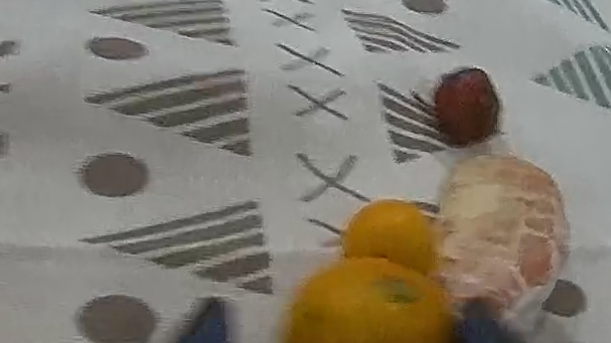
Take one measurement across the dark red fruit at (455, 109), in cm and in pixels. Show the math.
Physical size ≈ 2.3 cm
Edge pixels: (432, 114), (499, 101)
Size in pixels = √((499 − 432)² + (114 − 101)²) = 68 px
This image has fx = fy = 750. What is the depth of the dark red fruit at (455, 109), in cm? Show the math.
Distance = focal length × physical size / size in pixels = 750 × 2.3 / 68 = 25.4 cm
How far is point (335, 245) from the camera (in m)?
0.201
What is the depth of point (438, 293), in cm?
15.1
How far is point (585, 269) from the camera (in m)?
0.222
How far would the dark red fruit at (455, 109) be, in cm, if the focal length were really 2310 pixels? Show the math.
Distance = focal length × physical size / size in pixels = 2310 × 2.3 / 68 = 78.1 cm
